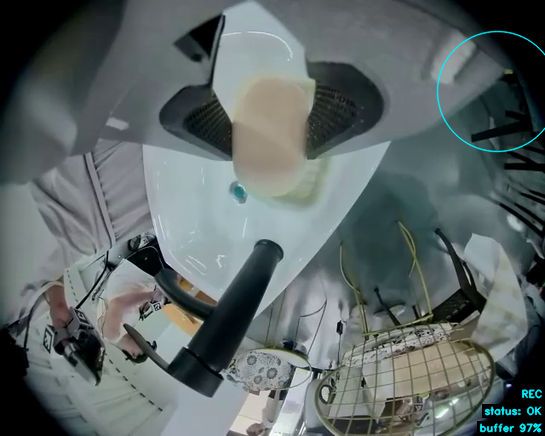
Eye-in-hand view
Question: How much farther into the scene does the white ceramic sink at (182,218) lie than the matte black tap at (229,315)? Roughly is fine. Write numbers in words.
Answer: Twenty centimetres

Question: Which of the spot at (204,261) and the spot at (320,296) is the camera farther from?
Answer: The spot at (320,296)

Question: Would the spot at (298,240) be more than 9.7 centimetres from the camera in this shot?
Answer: Yes

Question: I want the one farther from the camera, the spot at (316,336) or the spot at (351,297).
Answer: The spot at (316,336)

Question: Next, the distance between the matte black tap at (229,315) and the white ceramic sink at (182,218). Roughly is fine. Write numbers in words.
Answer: Twenty-nine centimetres

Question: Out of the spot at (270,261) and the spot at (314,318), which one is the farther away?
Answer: The spot at (314,318)

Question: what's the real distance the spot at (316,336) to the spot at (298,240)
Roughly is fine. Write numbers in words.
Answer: One hundred ninety-one centimetres

